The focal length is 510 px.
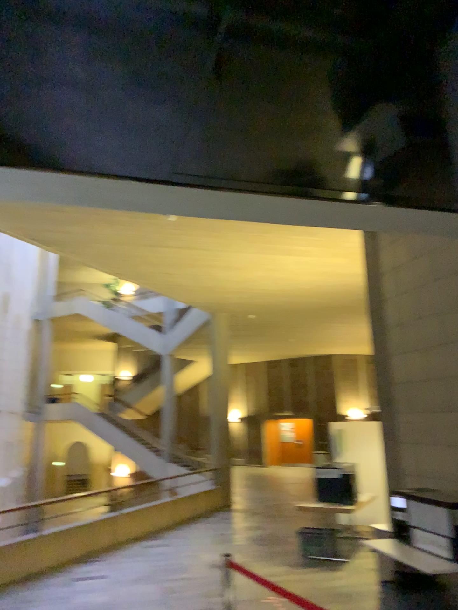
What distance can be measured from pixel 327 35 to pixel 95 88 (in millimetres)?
700

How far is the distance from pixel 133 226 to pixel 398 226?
1339 mm

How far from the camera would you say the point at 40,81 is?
4.96 feet

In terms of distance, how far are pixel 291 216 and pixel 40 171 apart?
1.17 m

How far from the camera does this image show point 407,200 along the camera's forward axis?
2.46 meters

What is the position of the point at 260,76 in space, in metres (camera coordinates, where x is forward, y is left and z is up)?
(1.54, -0.10, 0.67)

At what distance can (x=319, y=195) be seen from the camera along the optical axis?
2.37 m

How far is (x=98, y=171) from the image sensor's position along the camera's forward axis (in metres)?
2.08

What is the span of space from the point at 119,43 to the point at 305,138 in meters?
0.76

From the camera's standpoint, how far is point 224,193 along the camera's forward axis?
91.9 inches

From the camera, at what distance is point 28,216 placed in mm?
2475

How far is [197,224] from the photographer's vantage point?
8.50 ft

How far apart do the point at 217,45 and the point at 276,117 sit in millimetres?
373

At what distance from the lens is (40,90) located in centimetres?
156

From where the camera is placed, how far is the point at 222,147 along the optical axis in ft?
6.46

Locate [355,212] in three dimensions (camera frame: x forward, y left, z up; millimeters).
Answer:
(2516, -633, 429)

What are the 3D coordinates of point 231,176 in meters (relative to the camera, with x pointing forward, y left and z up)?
(2.21, -0.01, 0.53)
